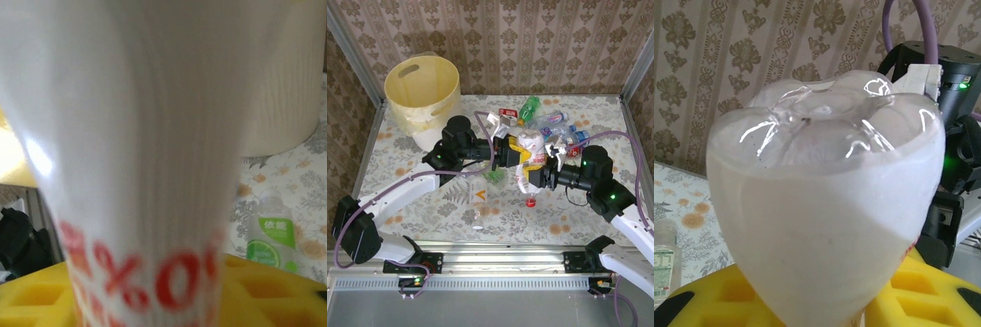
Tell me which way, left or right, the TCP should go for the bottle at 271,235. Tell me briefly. Right, judging by the image.
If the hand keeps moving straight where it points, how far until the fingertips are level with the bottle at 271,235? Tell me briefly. 19.2 cm from the fingertips.
